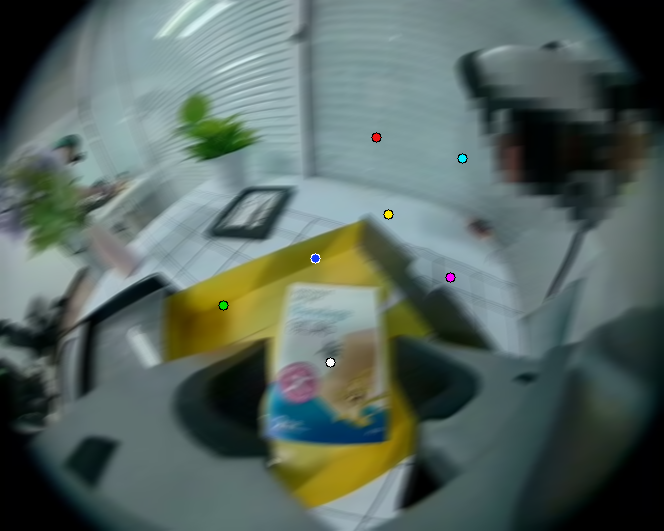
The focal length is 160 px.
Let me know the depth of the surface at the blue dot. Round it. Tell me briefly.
Looks like 0.19 meters.
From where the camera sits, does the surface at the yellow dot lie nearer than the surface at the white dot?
no
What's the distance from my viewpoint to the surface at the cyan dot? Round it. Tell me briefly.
Roughly 0.23 meters.
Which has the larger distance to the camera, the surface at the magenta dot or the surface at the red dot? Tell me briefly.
The surface at the red dot, by depth.
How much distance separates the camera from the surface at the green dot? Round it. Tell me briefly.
0.15 meters.
